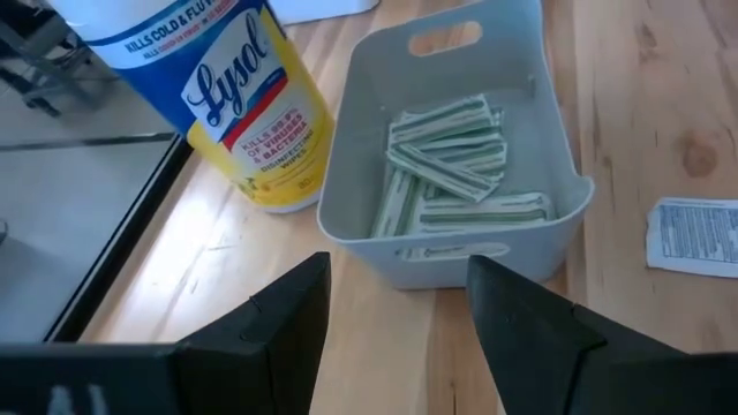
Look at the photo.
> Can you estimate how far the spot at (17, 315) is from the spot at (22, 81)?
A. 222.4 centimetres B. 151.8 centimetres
A
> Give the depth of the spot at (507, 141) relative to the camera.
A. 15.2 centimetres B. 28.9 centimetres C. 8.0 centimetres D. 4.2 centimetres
B
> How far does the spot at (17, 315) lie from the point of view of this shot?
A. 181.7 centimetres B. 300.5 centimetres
A
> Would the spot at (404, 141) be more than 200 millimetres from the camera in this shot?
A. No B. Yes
B
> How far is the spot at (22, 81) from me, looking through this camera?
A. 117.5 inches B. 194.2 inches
A
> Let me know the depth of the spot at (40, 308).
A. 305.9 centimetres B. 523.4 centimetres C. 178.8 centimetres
C
